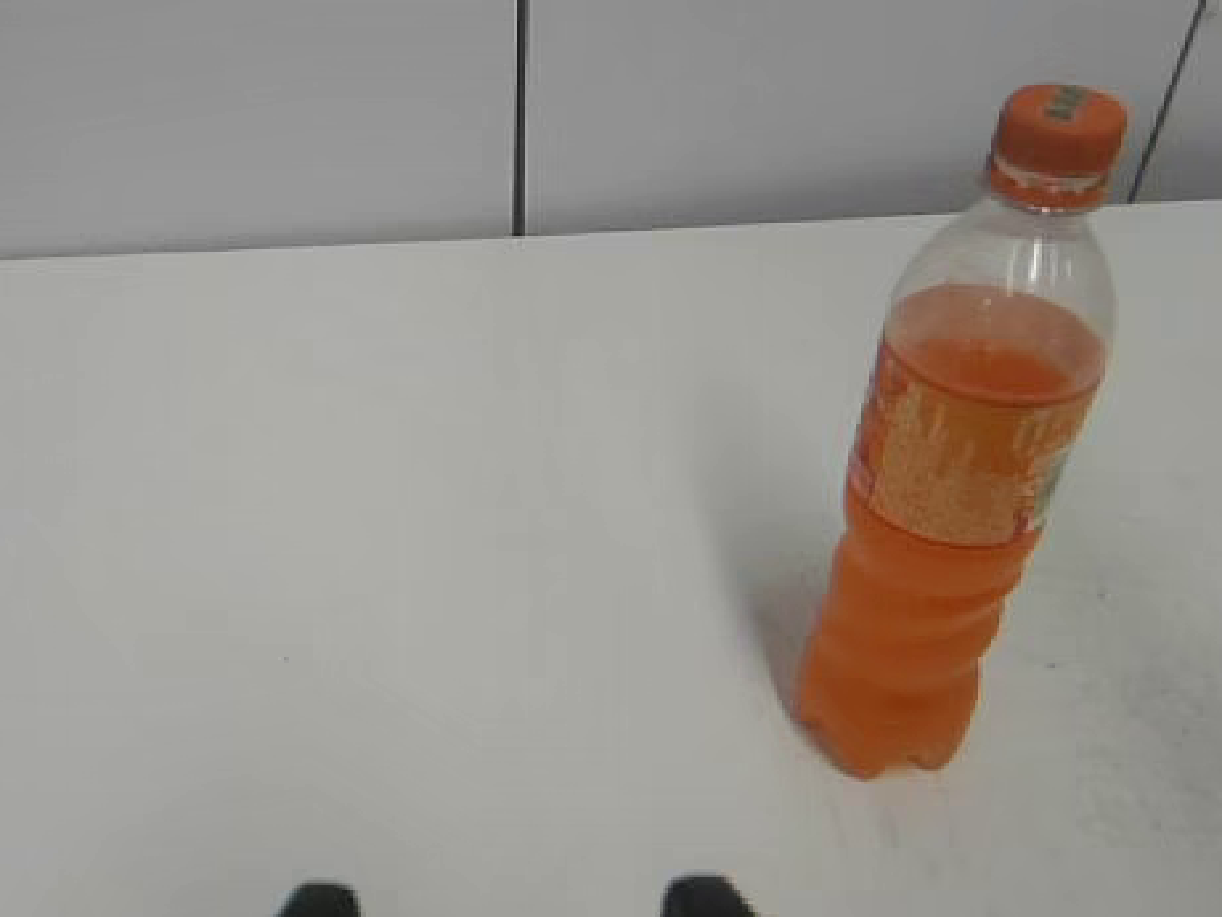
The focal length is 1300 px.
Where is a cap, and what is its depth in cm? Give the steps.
Location: (1056, 131)
Endpoints: (1044, 205), (1068, 85)
Size in the image = sqrt((1068 - 1044)^2 + (205 - 85)^2) = 122 px
Physical size: about 3.1 cm
Distance = focal length * physical size / size in the image = 1300 * 3.1 / 122 = 33.0 cm
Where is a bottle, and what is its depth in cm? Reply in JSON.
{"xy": [998, 329], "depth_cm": 35.1}
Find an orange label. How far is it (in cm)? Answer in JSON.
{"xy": [950, 465], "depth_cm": 37.2}
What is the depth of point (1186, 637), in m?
0.51
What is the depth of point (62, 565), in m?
0.54
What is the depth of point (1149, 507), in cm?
56.6
